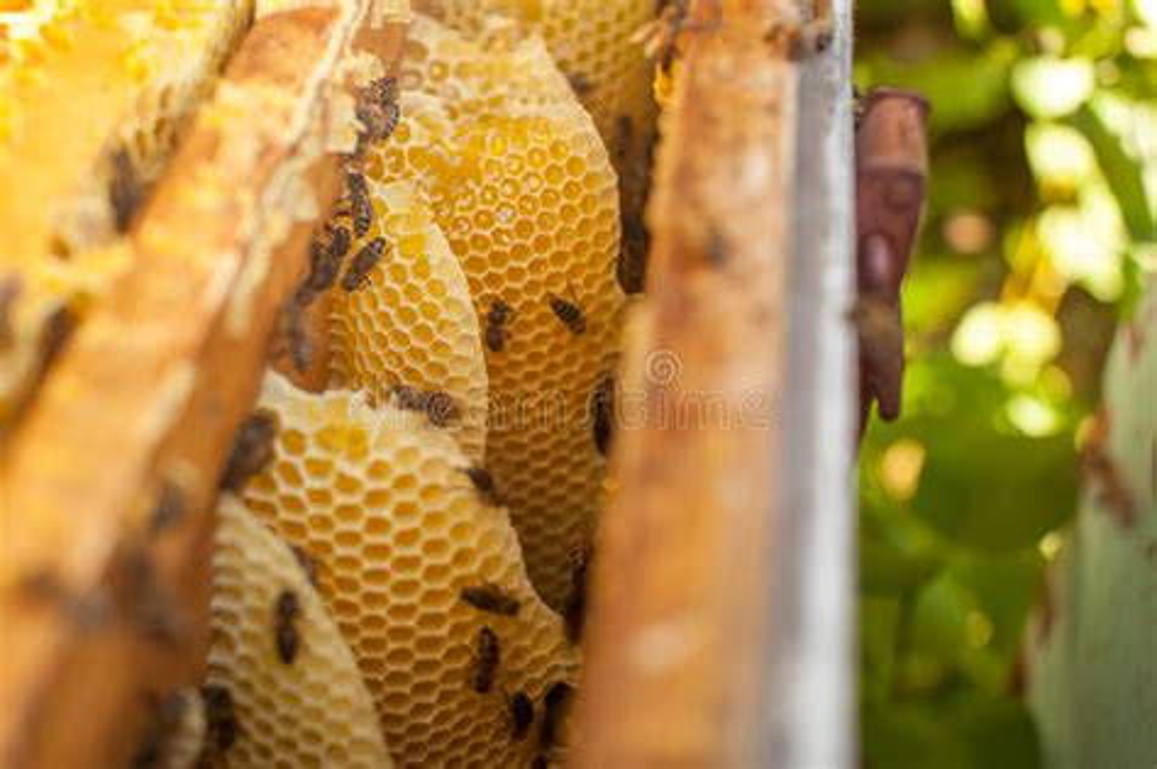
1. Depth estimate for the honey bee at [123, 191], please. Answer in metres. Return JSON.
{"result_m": 0.351}
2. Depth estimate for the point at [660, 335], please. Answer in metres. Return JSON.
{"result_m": 0.323}
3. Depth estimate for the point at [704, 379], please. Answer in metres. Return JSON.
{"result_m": 0.315}
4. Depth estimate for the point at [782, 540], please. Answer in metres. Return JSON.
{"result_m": 0.299}
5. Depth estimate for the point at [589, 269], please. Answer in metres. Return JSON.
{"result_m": 0.441}
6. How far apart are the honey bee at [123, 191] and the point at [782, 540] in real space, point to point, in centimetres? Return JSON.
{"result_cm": 13.5}
